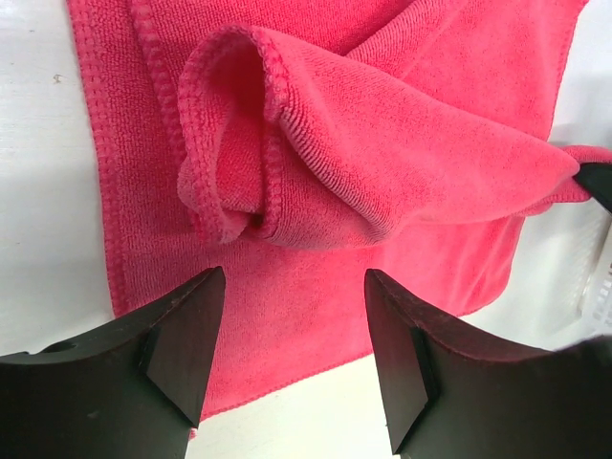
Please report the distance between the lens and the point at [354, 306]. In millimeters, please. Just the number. 214
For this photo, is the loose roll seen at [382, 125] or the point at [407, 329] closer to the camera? point at [407, 329]
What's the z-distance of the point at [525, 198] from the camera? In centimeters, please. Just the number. 23.1
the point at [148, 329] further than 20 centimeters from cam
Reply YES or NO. NO
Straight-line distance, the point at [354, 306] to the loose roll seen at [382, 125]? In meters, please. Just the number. 0.104
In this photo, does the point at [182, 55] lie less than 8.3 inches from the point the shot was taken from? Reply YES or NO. YES
